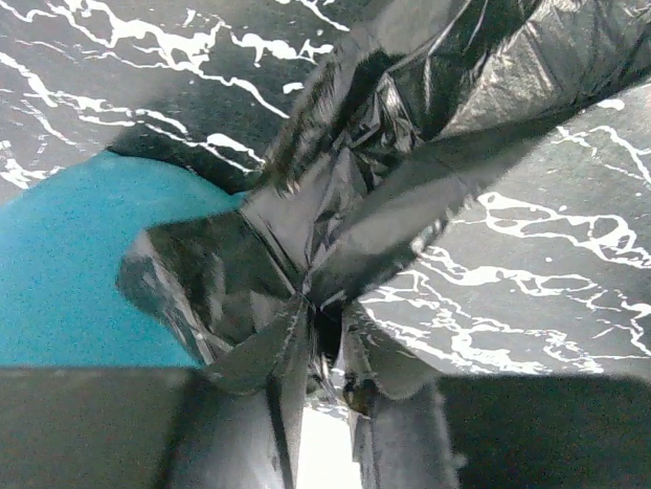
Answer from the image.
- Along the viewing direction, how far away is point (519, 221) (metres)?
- 0.236 m.
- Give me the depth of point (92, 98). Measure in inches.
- 10.7 in.
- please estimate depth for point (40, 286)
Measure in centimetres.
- 17.4 cm.
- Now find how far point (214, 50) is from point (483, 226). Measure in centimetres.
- 18.4 cm.
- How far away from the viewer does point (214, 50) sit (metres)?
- 0.223 m.
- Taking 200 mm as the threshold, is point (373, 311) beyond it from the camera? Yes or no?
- Yes.
